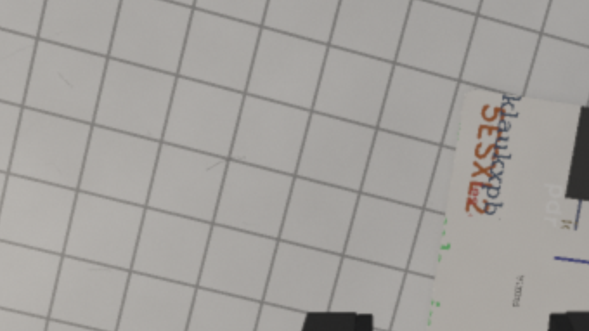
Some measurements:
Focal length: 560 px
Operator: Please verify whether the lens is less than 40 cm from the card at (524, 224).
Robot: Yes.
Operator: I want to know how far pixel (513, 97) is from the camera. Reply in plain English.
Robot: Close to 16.6 cm.
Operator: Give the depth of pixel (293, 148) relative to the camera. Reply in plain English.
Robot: About 17.7 cm from the camera.
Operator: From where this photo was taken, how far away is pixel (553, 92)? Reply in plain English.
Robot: About 16.6 cm from the camera.
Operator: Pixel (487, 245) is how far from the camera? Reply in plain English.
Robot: Somewhere near 17.4 cm.
